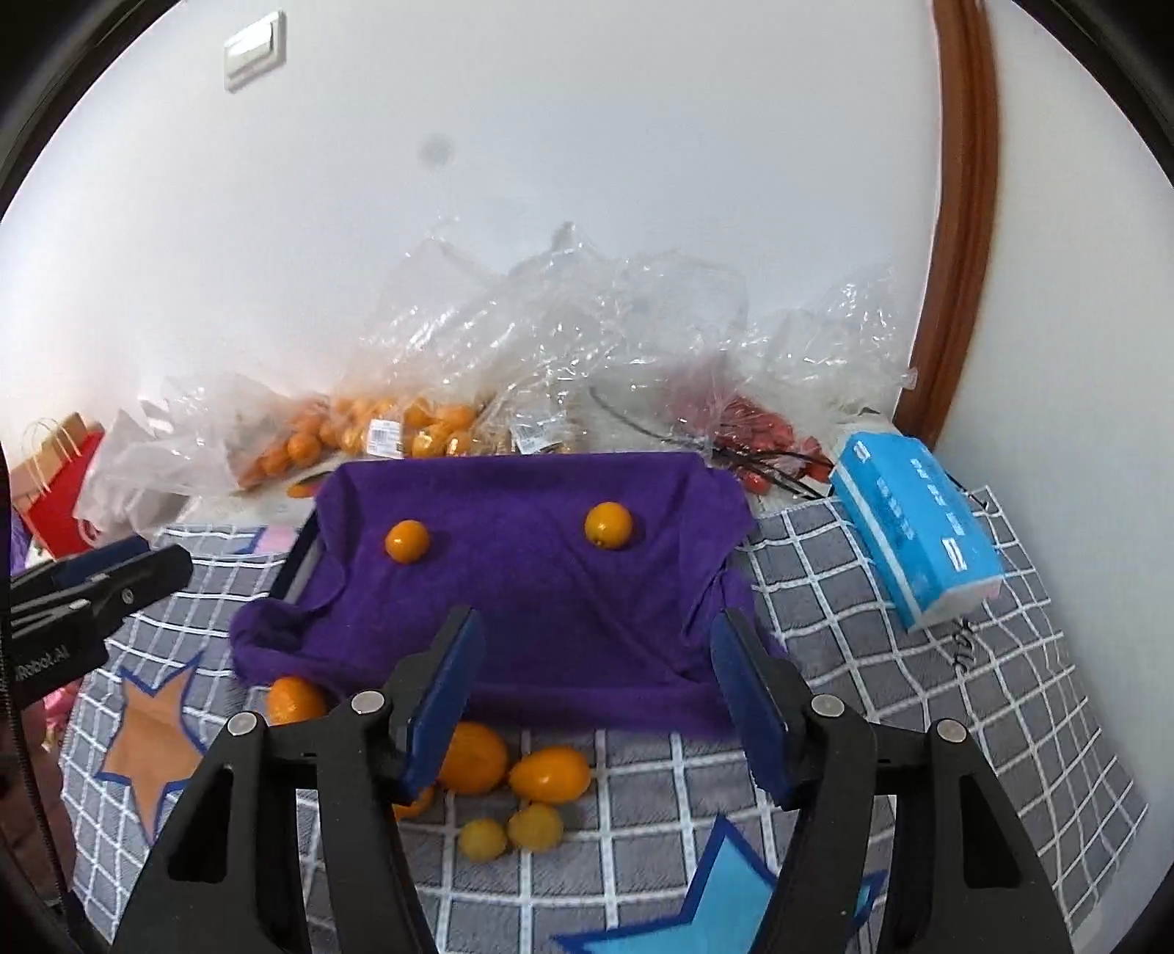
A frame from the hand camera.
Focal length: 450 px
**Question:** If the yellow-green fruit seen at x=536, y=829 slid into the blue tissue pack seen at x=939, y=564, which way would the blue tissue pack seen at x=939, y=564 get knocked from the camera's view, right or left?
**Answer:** Right.

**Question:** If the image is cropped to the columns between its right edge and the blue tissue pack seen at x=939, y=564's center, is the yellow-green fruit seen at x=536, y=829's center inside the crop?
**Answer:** No.

